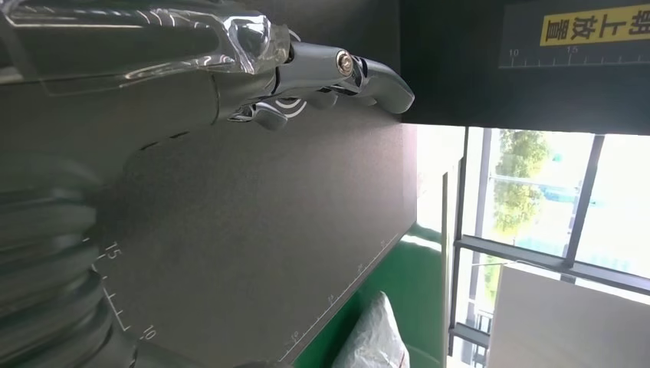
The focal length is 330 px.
Looking at this photo, what's the depth of the spot at (x=418, y=103)? A rough figure will do.
Answer: Its depth is about 369mm.
